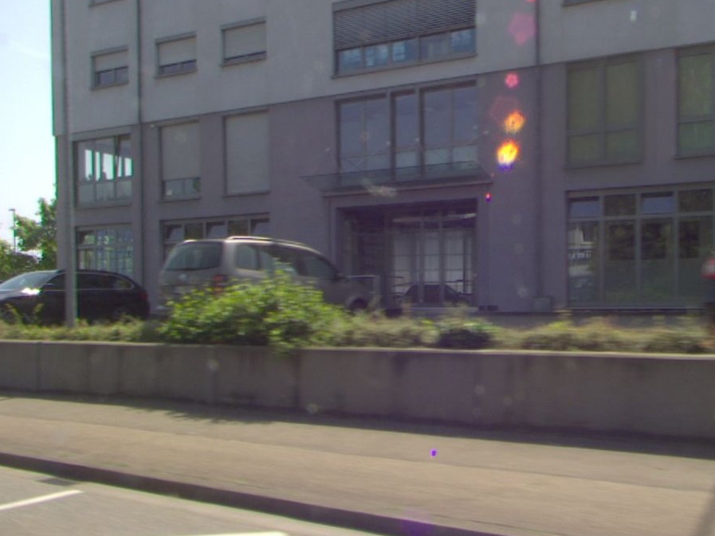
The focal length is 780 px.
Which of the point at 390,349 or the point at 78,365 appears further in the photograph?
the point at 78,365

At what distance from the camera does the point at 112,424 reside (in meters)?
10.2

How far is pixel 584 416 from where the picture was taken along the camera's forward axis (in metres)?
7.82

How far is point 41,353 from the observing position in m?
13.8

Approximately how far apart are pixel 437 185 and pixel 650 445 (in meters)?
16.3

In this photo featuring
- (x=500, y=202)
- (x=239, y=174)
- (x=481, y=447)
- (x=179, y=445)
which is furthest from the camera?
(x=239, y=174)

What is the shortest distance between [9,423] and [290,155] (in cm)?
1651

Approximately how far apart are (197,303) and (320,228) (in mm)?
13108

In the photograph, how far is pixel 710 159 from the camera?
18950mm

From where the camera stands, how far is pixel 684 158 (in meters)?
19.3

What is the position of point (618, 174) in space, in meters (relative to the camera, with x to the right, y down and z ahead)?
(6.90, -2.39, 20.23)

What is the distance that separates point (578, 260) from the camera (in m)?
22.3

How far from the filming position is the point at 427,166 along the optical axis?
23.6 m

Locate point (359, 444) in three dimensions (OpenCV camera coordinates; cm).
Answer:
(4, 177, 815)

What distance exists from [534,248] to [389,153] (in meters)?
5.58

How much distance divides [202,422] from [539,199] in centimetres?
1362

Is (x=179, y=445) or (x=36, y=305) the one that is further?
(x=36, y=305)

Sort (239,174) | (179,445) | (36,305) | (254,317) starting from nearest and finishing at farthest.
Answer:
(179,445), (254,317), (36,305), (239,174)

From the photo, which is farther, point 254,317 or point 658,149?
point 658,149

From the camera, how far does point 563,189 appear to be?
2102 centimetres

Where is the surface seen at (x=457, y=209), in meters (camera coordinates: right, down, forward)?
(3.17, -1.79, 24.66)

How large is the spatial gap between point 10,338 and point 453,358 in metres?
9.66

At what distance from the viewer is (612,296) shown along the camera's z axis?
79.2ft
